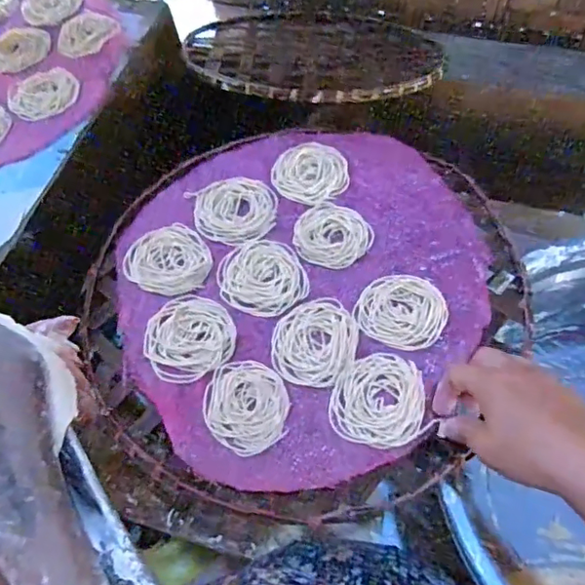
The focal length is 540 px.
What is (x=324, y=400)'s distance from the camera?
0.431 meters

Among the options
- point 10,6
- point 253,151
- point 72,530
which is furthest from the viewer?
point 10,6

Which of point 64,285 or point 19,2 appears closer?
point 64,285

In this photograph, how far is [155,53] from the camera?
0.615 m

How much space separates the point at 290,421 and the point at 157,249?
208 millimetres

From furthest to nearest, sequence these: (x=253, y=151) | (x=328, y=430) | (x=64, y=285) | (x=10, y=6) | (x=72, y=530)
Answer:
(x=10, y=6)
(x=253, y=151)
(x=64, y=285)
(x=328, y=430)
(x=72, y=530)

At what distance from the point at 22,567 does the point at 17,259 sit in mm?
350

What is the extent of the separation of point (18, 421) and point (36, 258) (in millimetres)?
309

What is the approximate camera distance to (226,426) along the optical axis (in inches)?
16.54

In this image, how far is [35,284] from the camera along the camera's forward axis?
0.483 m

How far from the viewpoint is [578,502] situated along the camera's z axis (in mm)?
317

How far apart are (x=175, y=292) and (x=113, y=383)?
0.313ft

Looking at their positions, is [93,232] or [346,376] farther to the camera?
[93,232]

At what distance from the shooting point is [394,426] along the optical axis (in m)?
0.412

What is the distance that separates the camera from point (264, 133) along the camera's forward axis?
58.9cm

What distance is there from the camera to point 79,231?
51.5 centimetres

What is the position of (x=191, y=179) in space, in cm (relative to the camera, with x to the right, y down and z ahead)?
(-10.3, -11.5, 55.5)

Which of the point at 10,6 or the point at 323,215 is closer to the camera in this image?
the point at 323,215

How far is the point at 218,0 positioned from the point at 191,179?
50.5 cm

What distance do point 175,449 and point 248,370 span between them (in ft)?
0.270

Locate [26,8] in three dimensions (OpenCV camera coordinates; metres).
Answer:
(-0.328, -0.350, 0.668)

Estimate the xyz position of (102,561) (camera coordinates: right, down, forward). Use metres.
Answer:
(-0.078, 0.111, 0.223)

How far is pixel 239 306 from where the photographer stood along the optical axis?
480mm
